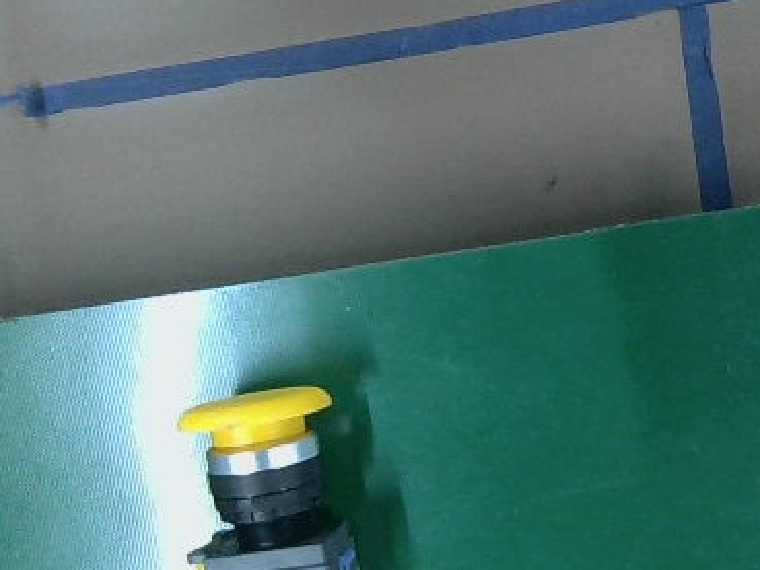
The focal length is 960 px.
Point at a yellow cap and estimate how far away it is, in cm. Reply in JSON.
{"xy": [260, 420], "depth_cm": 24.8}
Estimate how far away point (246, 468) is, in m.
0.25
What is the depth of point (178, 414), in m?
0.27
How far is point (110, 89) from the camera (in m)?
0.34
